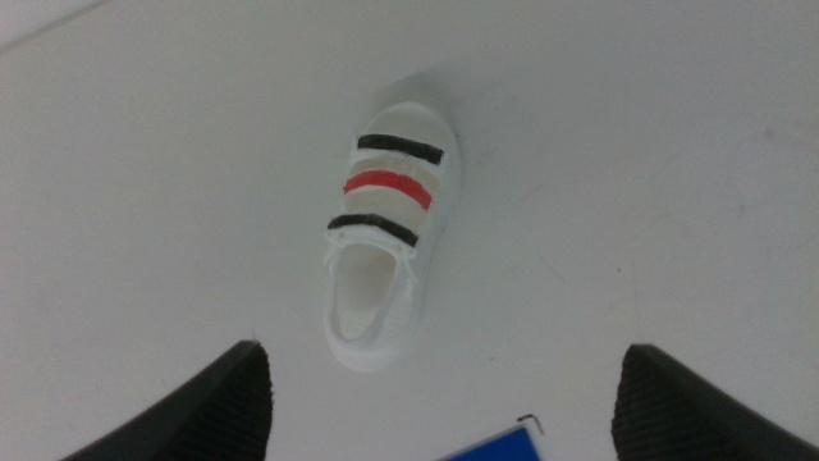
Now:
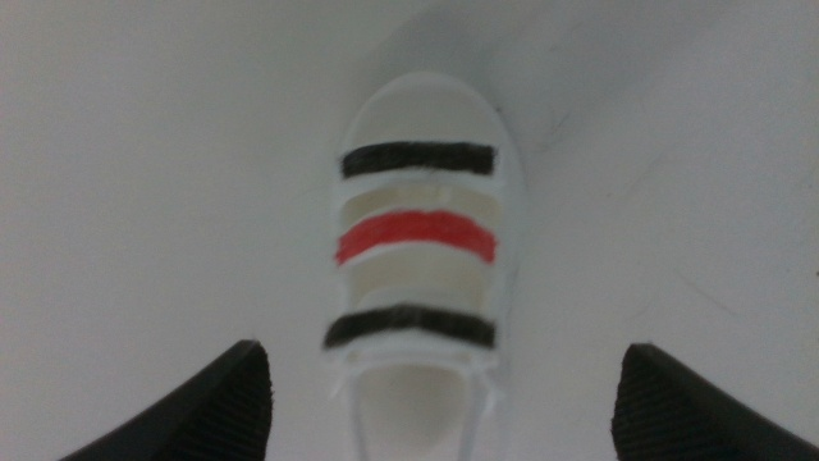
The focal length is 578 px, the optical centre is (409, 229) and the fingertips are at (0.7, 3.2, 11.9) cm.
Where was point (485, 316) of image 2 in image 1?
[415, 232]
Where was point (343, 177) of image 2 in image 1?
[357, 147]
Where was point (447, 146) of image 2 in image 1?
[418, 144]
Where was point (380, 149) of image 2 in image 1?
[381, 137]
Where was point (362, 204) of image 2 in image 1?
[365, 164]
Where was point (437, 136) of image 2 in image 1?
[414, 138]
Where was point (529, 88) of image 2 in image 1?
[477, 128]
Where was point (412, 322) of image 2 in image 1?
[375, 223]
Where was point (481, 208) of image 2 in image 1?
[429, 181]
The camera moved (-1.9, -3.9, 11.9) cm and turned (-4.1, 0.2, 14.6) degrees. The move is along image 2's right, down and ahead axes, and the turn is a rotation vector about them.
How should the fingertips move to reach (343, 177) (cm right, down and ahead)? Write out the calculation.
Same point in image 1: (357, 147)
Lens distortion: small
Corrected for the turn = (357, 147) rotated by (4.1, -0.2, -14.6) degrees = (330, 121)
Shift in y = 121 - 177 = -56 px
Pixels from centre = 121 - 229 = -108 px
Depth = (focal length * move down - pixels from centre * move ahead) / shift = (578 * (-3.9) - (-108) * 11.9) / (-56) = (-2254.2 - (-1285.2)) / (-56) = -969 / (-56) = 17.3 cm
Right of the camera = (x - centre x) * depth / focal length = (343 - 409) * 17.3 / 578 = -2.0 cm
Down from the camera = (y - centre y) * depth / focal length = (177 - 229) * 17.3 / 578 = -1.6 cm
Offset = (right, down, depth) - fingertips = (-2.0, -1.6, 17.3) - (0.7, 3.2, 11.9) = (-2.7, -4.8, 5.4) cm
Would the fingertips close on that exact spot? no
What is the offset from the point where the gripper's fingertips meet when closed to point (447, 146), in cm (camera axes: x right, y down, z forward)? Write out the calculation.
Same point in image 1: (418, 144)
Lens distortion: small
Corrected for the turn = (418, 144) rotated by (4.1, -0.2, -14.6) degrees = (389, 102)
Shift in x = 389 - 447 = -58 px
Pixels from centre = 389 - 409 = -20 px
Depth = (focal length * move right - pixels from centre * move ahead) / shift = (578 * (-1.9) - (-20) * 11.9) / (-58) = (-1098.2 - (-238)) / (-58) = -860.2 / (-58) = 14.8 cm
Right of the camera = (x - centre x) * depth / focal length = (447 - 409) * 14.8 / 578 = 1.0 cm
Down from the camera = (y - centre y) * depth / focal length = (146 - 229) * 14.8 / 578 = -2.1 cm
Offset = (right, down, depth) - fingertips = (1.0, -2.1, 14.8) - (0.7, 3.2, 11.9) = (0.3, -5.3, 2.9) cm
Would the fingertips close on that exact spot? no
